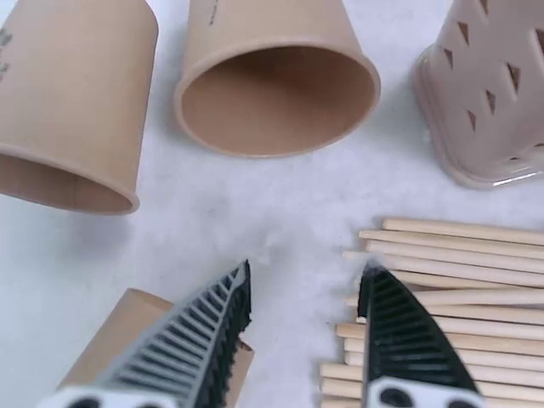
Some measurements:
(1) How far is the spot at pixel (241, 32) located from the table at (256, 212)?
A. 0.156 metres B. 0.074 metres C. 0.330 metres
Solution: B.
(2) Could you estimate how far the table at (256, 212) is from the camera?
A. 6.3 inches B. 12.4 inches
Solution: A.
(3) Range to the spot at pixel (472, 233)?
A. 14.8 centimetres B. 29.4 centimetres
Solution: A.
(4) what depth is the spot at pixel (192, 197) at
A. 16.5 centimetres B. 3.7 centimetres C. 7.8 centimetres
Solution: A.
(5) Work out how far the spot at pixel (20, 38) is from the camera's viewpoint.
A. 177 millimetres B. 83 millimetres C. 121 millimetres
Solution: C.
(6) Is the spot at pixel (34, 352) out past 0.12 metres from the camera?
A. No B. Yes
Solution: B.
